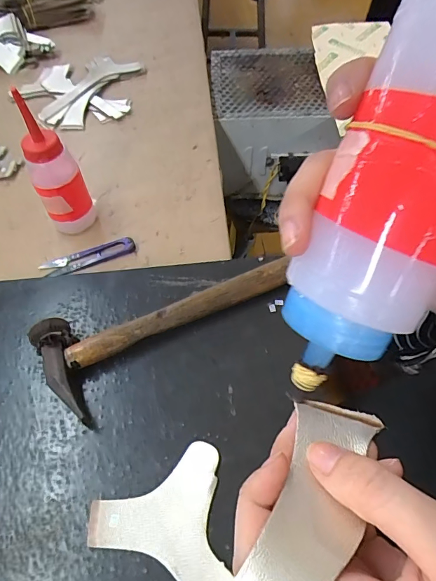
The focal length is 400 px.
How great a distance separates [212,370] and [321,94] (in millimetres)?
512

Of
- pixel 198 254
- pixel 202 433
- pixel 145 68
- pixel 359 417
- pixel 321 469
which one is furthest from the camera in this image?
pixel 145 68

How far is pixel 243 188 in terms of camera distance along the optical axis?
717 millimetres

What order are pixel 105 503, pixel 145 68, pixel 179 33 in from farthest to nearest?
pixel 179 33 → pixel 145 68 → pixel 105 503

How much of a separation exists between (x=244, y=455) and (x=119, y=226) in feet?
0.94

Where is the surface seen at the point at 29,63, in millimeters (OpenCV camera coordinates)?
(-310, -373, 658)

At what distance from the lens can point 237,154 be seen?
2.169ft

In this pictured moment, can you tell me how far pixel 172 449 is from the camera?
300 mm

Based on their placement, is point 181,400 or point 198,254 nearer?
point 181,400

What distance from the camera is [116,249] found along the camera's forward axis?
1.425 ft

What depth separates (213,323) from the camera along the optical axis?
0.36 metres

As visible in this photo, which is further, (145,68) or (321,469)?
(145,68)

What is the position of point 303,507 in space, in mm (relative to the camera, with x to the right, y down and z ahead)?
(31, 79, 147)

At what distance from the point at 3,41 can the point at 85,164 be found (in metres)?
0.31

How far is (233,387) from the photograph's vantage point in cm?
32.6

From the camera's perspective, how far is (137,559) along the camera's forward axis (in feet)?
0.85

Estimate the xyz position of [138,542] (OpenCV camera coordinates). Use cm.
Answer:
(-5.2, 16.6, 26.4)

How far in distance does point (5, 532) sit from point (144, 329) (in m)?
0.17

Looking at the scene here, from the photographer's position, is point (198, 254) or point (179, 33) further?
point (179, 33)

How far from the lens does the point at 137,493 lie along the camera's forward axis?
0.929ft

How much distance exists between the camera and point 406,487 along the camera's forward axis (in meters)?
0.14

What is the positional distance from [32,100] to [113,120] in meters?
0.13

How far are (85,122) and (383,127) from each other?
0.55 meters
